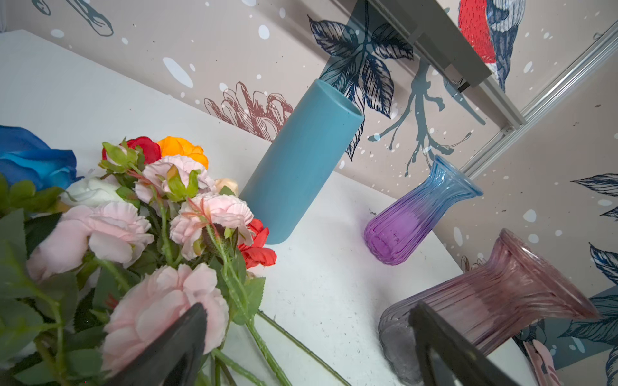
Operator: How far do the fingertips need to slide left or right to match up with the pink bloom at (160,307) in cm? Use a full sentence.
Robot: The side-to-side move that centers the gripper on the pink bloom at (160,307) is 8.8 centimetres to the left.
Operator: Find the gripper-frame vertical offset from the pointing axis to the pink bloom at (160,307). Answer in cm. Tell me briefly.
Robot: Move the gripper 3.2 centimetres down.
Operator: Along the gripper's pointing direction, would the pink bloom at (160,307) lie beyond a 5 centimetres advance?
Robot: no
